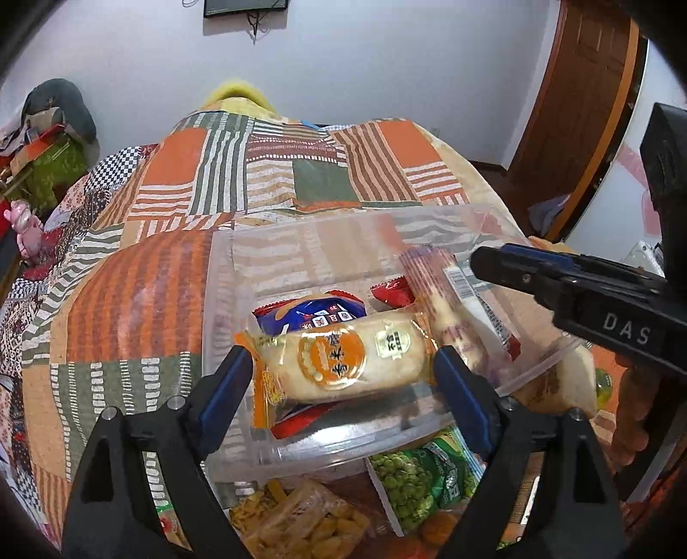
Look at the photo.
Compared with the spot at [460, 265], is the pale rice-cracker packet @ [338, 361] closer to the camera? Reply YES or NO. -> YES
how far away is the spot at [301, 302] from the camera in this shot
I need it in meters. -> 0.164
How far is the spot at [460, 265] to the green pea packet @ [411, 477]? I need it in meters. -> 0.218
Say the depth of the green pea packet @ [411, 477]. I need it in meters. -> 0.112
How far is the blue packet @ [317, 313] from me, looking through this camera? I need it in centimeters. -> 15.5
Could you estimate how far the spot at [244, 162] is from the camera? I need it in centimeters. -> 42.1
